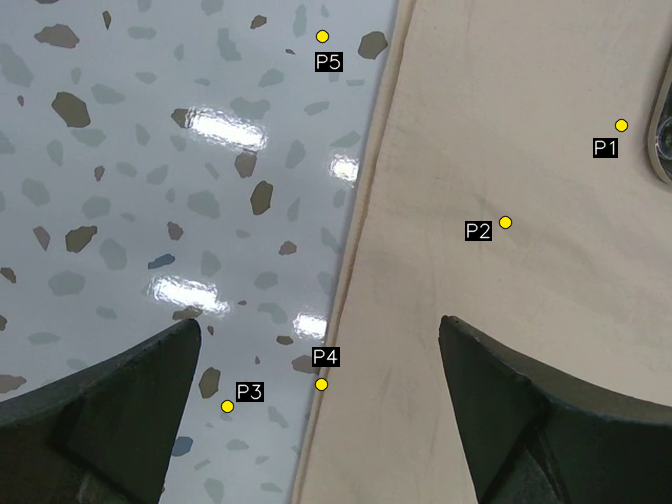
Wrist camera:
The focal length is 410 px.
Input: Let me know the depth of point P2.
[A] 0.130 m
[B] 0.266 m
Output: B
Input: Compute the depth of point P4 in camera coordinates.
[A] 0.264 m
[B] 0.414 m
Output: A
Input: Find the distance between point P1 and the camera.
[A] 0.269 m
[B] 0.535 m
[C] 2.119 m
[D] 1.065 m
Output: A
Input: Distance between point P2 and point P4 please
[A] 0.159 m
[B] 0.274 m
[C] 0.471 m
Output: A
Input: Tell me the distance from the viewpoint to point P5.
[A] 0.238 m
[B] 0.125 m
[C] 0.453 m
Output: A
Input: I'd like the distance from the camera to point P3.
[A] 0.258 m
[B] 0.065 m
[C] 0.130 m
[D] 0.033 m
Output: A
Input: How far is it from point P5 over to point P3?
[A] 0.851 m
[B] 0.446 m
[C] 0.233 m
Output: C
